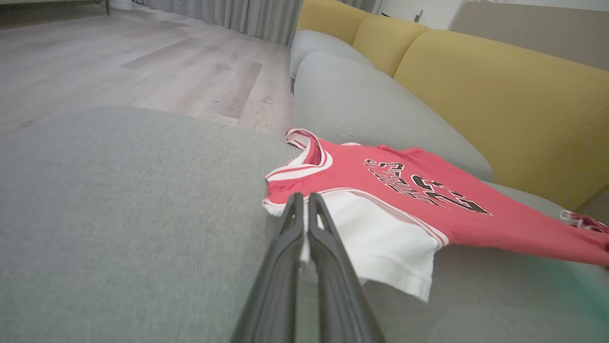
the white sleeve at (380, 238) camera range (cm): 15
true distance the white sleeve at (380, 238) to the spot at (471, 218) (cm): 14
proximity winner the spot at (406, 135) vs the spot at (471, 218): spot at (471, 218)
true distance the spot at (251, 268) to the spot at (139, 121) (cm): 27
distance camera to the spot at (139, 121) (cm): 31
the spot at (57, 23) compared to the spot at (332, 113), nearer: spot at (332, 113)
